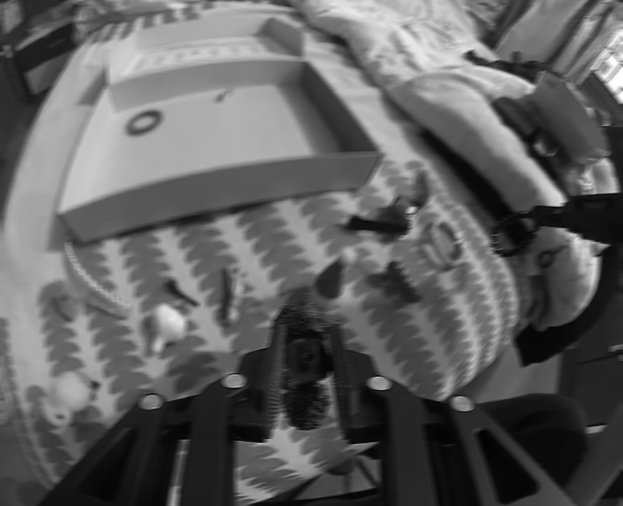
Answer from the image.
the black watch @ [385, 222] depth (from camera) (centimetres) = 28.4
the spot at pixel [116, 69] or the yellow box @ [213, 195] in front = yellow box @ [213, 195]
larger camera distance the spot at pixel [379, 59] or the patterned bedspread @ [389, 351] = spot at pixel [379, 59]
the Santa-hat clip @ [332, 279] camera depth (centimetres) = 23.0
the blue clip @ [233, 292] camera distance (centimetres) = 23.9
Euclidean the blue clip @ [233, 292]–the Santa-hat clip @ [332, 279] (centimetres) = 9.0
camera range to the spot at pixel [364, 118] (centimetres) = 40.6
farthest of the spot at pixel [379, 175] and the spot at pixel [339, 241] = spot at pixel [379, 175]
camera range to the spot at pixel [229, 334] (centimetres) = 23.0
